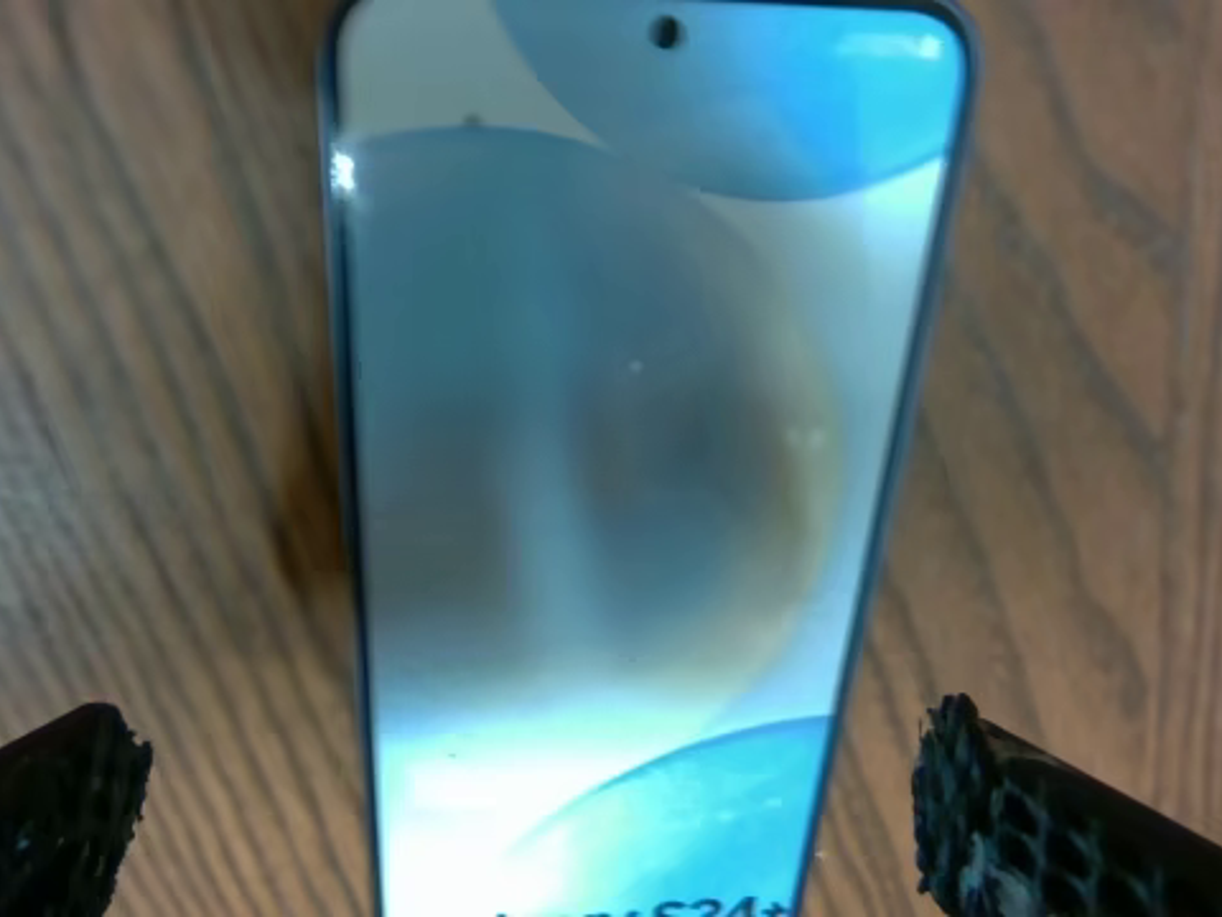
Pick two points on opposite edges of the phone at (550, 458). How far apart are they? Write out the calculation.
Physical size: about 7.5 cm
Endpoints: (344, 458), (899, 458)
Apparent size = 899 - 344 = 555 px
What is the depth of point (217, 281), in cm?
10.3
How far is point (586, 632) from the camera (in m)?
0.116
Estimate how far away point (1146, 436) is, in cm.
12.9
